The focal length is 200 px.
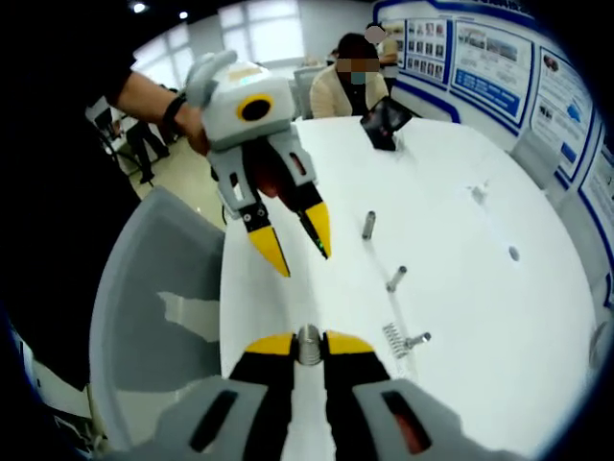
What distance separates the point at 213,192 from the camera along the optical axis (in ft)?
5.711

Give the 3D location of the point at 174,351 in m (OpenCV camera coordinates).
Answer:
(-0.207, 0.172, 0.219)

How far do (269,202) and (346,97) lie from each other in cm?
75.3

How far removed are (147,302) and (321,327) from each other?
25.2cm

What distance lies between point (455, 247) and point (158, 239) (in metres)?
0.498

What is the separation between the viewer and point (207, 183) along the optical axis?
72.62 inches

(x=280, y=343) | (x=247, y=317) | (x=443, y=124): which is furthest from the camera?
(x=443, y=124)

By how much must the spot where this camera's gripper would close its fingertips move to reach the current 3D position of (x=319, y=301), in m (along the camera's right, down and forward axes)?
(0.010, 0.026, 0.144)

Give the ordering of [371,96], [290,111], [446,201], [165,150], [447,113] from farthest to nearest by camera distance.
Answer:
[165,150]
[447,113]
[371,96]
[446,201]
[290,111]

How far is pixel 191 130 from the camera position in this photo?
0.163 meters

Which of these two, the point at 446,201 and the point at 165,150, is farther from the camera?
the point at 165,150

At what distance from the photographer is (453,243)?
0.997ft

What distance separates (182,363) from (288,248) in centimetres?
26.4

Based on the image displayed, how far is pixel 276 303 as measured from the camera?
272mm

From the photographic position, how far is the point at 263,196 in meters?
0.410

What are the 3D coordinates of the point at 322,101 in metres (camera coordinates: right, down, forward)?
(0.062, -0.660, 0.812)

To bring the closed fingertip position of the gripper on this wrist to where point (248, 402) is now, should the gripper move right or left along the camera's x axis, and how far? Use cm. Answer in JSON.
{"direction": "left", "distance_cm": 2.3}

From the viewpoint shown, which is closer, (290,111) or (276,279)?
(290,111)

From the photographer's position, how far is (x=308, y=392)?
0.642 feet

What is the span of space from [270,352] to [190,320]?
0.910 feet

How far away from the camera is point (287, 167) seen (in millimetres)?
168

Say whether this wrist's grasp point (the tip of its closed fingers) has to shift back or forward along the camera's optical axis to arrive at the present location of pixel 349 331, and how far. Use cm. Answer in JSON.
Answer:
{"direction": "forward", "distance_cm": 11.5}

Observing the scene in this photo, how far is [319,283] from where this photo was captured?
0.938ft

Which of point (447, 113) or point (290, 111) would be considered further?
point (447, 113)

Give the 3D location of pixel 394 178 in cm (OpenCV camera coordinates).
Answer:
(19.4, -13.7, 41.9)

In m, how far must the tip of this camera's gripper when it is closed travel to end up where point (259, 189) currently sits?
0.142

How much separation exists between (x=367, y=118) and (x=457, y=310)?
24.54 inches
